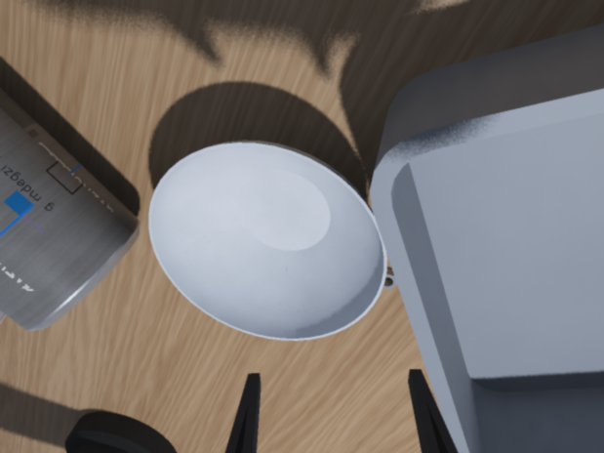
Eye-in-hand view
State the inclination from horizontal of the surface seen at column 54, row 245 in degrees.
54°
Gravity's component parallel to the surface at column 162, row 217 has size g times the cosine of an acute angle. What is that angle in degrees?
27°
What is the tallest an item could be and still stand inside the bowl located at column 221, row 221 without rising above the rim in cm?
3.4cm
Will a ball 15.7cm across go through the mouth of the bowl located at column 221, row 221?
nope
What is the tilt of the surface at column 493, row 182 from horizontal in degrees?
0°
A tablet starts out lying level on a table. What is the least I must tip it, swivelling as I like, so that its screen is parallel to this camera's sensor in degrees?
38°
